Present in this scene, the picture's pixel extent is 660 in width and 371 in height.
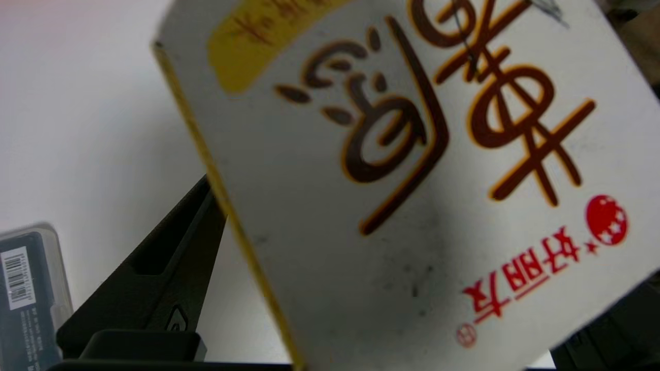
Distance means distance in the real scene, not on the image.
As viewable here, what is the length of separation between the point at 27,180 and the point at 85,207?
0.040m

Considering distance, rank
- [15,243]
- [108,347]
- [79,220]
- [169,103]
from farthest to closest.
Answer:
[169,103], [79,220], [15,243], [108,347]

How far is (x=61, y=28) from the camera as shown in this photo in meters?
0.244

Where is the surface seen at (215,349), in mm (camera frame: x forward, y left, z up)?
(219, 77, -105)

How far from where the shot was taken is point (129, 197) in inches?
8.99

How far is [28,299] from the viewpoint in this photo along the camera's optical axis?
192 millimetres

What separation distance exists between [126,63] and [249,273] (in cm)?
18.2

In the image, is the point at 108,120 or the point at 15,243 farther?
the point at 108,120

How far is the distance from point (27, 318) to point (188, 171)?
0.401 feet

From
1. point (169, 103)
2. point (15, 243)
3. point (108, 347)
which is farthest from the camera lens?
point (169, 103)

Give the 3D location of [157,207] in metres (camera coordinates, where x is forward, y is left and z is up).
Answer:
(0.231, 0.121, -0.012)

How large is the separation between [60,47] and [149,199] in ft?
0.430

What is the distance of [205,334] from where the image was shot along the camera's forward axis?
220 mm

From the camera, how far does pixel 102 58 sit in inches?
9.67

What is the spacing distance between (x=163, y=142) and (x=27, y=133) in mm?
85

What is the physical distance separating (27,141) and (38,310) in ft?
0.368

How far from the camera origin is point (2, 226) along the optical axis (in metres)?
0.209

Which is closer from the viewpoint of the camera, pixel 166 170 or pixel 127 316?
pixel 127 316

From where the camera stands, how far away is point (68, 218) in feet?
0.715

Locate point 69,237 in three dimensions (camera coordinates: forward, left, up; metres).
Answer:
(0.216, 0.170, -0.031)

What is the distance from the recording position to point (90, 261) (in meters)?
0.215

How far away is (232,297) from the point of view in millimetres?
228

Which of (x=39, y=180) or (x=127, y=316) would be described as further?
(x=39, y=180)
